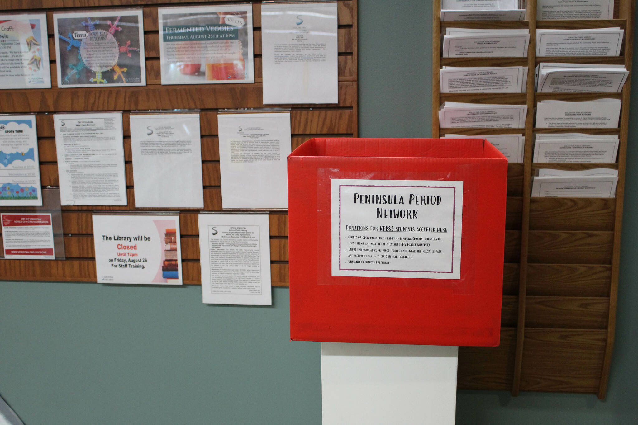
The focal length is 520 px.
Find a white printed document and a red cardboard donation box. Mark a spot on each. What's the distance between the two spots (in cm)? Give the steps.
White printed document: pixel (402, 219), depth: about 109.3 cm
Red cardboard donation box: pixel (397, 241), depth: about 110.0 cm
Gap across the image: about 4.9 cm
Depth gap = 110.0 - 109.3 = 0.7 cm
Straight-line distance = sqrt(gap across the image^2 + depth gap^2) = sqrt(4.9^2 + 0.7^2) = 4.9 cm
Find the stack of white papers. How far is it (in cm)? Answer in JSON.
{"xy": [580, 77], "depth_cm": 161.5}
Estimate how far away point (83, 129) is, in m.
1.866
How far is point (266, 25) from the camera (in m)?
1.738
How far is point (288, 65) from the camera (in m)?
1.746
